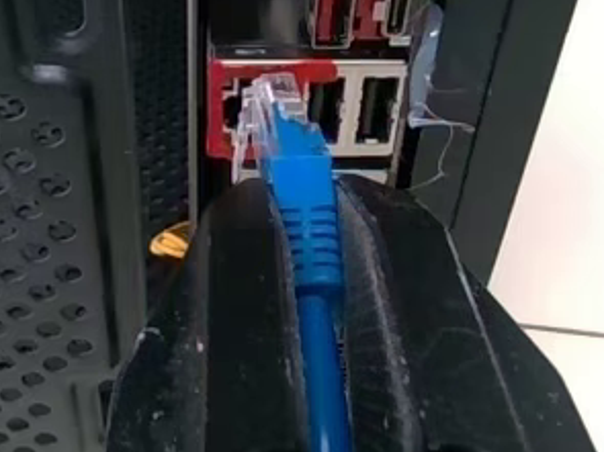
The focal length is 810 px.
(1) Work out how far the port at (232, 107) is from the camera's viewpoint.
Solution: 134mm
(2) Looking at this photo, is the spot at (121, 150) or the spot at (490, 324) farther from where the picture was taken?
Solution: The spot at (121, 150)
(3) Find the distance between the spot at (72, 131) and the camera.
Solution: 132mm
(4) Which is the closer of the two, the spot at (508, 387) or the spot at (473, 244)?
Solution: The spot at (508, 387)
